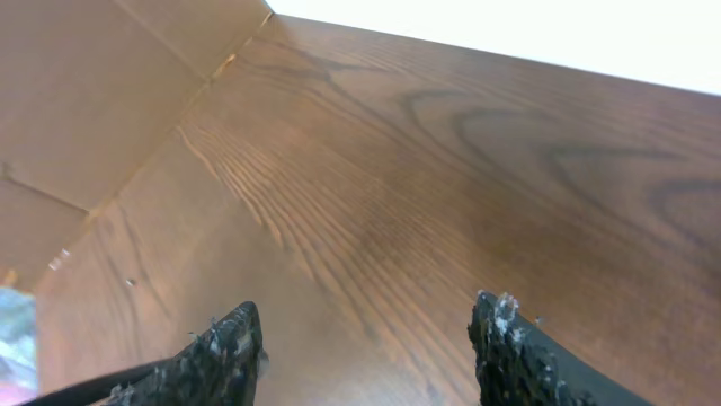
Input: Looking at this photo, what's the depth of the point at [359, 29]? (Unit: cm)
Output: That's 61.9 cm.
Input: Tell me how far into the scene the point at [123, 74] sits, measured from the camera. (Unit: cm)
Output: 72.1 cm from the camera.
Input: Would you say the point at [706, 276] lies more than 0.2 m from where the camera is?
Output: Yes.
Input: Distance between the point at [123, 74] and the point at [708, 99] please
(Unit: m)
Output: Approximately 0.882 m.
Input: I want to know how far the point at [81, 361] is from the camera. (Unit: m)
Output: The point at [81, 361] sits about 0.569 m away.
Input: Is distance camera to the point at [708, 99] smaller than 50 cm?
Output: Yes.
